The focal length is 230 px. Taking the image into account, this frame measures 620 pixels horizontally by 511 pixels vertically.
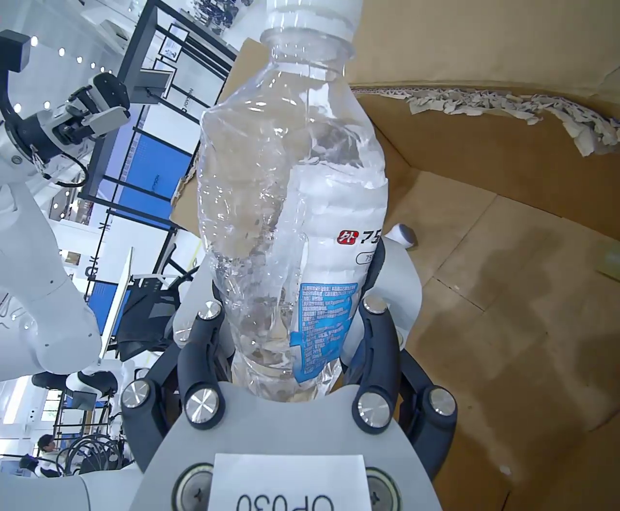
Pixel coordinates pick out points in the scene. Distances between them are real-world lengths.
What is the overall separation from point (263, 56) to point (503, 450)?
437 mm

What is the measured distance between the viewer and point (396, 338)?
0.246 ft

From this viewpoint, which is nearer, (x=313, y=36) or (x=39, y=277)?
(x=313, y=36)

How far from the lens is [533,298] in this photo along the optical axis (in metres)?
0.190

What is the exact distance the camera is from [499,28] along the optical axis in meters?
0.098

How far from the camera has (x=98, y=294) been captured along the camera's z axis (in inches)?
170.94

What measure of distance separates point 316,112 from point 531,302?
0.842 feet

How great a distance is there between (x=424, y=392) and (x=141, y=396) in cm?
8.4

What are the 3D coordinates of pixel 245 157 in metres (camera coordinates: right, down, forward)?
(-0.016, -0.032, 0.078)

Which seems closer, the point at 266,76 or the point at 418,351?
the point at 266,76

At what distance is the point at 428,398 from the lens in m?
0.066

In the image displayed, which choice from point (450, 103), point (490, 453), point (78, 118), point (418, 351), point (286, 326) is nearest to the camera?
point (286, 326)

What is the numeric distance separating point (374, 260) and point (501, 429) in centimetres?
22.8

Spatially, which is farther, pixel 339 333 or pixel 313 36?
pixel 339 333

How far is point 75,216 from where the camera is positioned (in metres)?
4.049

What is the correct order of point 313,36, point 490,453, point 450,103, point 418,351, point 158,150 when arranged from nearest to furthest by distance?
point 313,36
point 450,103
point 490,453
point 418,351
point 158,150

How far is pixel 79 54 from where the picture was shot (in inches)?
154.25

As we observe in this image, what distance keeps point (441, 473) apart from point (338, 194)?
30.0 cm

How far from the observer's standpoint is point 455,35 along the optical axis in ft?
0.388

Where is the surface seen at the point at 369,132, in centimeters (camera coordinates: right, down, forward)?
(2.7, -4.2, 7.8)

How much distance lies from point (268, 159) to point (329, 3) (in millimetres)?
50

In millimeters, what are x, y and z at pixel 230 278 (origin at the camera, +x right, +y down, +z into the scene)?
(-24, 10, 91)

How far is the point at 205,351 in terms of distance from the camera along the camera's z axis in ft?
0.242
